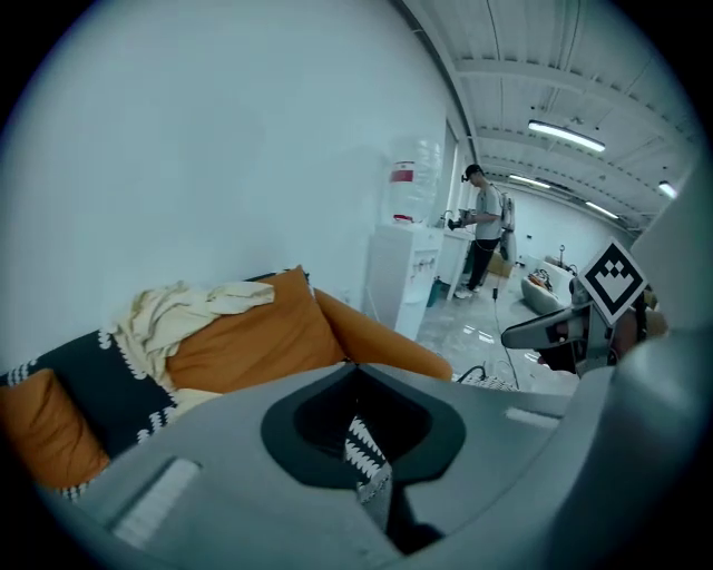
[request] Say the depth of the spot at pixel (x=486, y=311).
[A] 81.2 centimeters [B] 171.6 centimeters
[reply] B
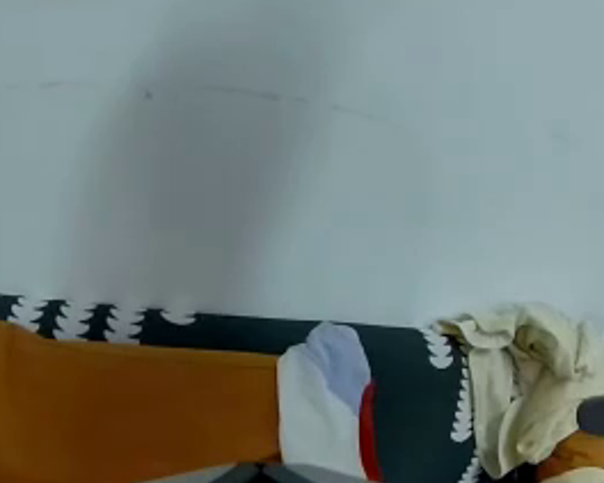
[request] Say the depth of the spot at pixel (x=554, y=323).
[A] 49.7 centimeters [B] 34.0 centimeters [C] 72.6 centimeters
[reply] A
